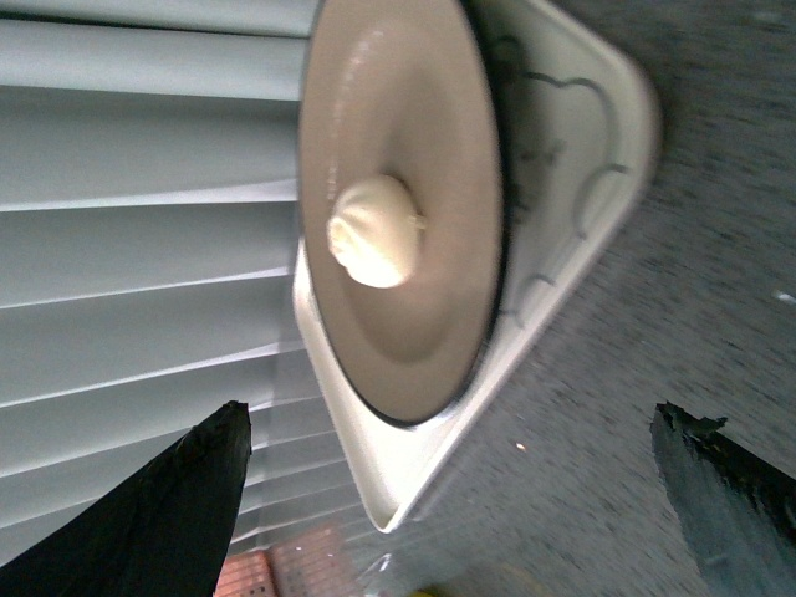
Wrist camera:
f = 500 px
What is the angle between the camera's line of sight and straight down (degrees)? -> 62 deg
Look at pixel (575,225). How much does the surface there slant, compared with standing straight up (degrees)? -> 88 deg
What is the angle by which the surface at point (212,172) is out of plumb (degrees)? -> 5 deg
